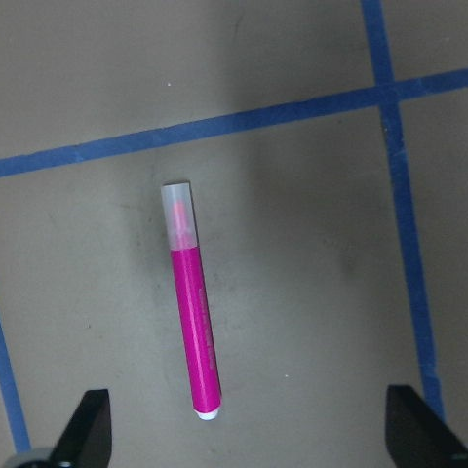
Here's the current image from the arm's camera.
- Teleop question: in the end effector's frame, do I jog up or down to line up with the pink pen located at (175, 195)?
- Up.
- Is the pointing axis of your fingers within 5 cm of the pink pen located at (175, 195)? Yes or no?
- No.
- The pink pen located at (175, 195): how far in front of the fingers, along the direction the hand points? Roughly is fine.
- 9 cm.
